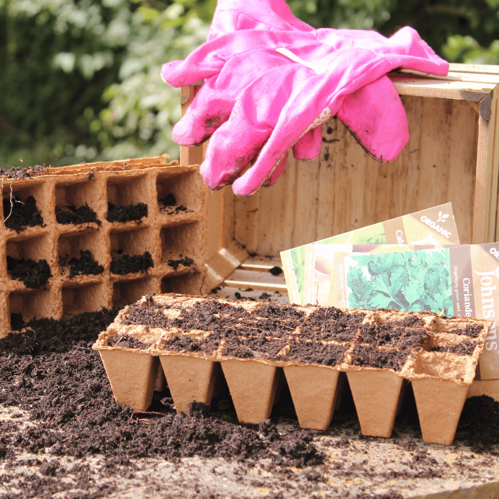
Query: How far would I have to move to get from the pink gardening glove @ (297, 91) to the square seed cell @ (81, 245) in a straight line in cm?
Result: 24.8cm
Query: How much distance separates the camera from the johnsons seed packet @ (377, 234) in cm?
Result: 83.1cm
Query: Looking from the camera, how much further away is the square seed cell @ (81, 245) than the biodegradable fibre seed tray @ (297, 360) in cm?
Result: 19.8cm
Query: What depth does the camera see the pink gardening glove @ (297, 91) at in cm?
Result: 82.9cm
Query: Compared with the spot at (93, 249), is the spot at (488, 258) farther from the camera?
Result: no
